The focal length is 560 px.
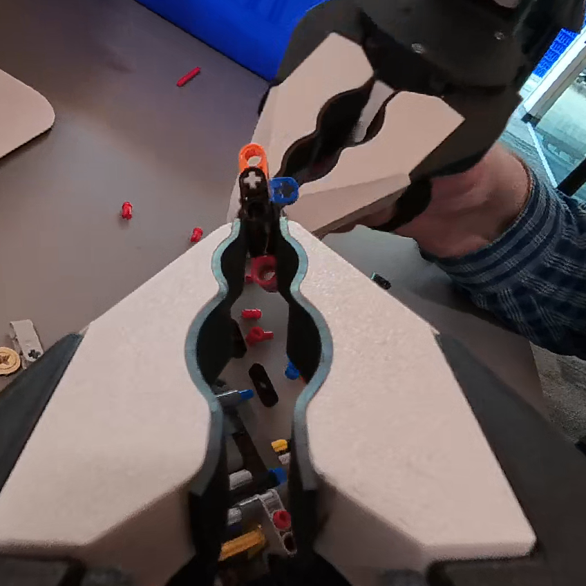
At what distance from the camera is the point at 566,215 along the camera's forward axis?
1.288ft

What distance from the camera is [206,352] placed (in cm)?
10.0

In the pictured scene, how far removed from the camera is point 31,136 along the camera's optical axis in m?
0.314

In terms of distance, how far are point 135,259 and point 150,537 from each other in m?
0.242

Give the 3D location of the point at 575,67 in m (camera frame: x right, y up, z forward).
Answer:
(1.982, 1.595, 4.060)

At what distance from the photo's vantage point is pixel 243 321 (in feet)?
0.995

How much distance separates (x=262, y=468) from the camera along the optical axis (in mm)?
231

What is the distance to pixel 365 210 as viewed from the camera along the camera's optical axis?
196mm

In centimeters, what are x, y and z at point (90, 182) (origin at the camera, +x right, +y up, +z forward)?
(-12.0, 6.4, 31.8)

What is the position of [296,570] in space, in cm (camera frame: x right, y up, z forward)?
(0.0, -9.5, 19.2)

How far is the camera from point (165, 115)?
410 mm

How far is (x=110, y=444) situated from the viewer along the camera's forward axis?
7.4cm

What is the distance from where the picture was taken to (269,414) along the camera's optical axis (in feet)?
0.882

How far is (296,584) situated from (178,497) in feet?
0.469
